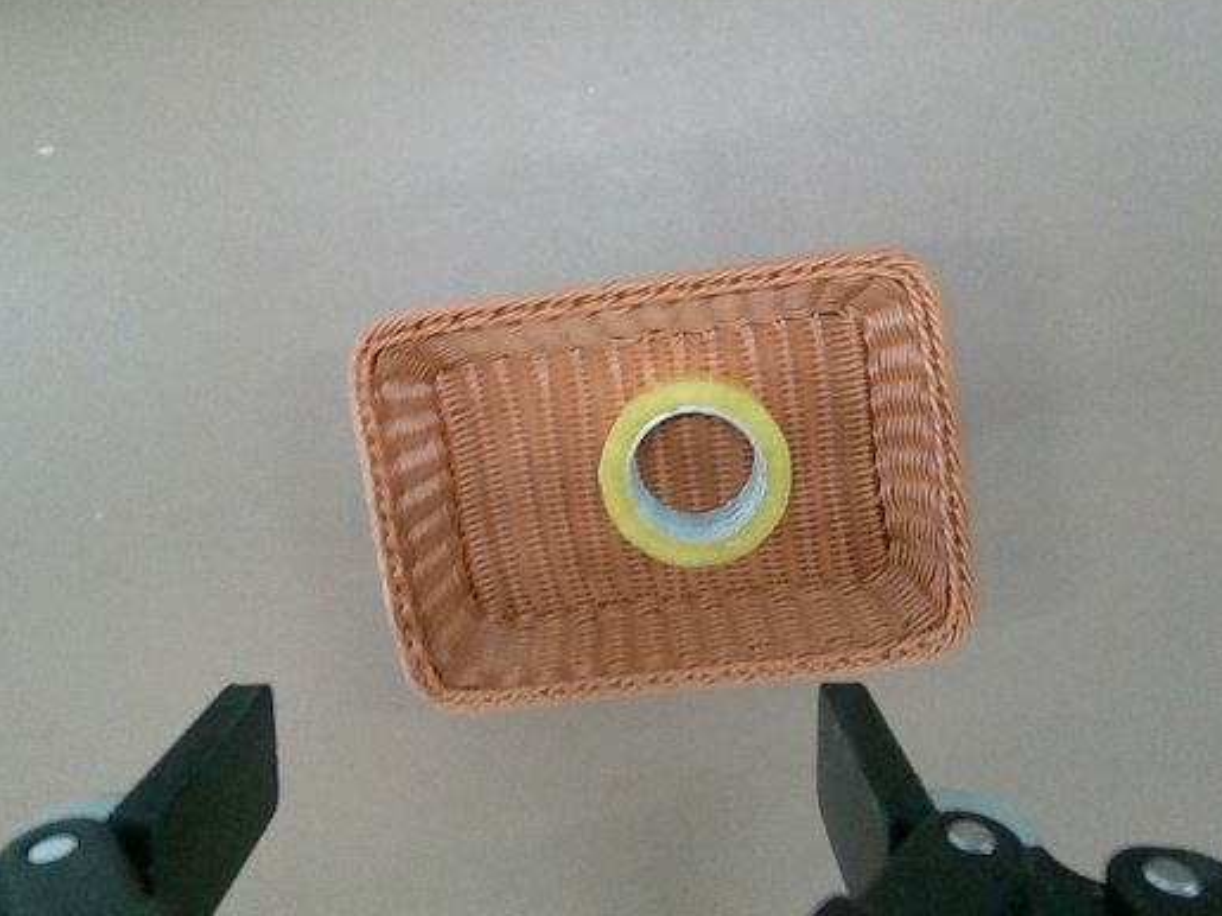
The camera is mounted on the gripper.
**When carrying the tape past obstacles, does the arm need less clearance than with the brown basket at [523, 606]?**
yes

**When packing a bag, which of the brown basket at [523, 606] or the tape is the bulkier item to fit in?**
the brown basket

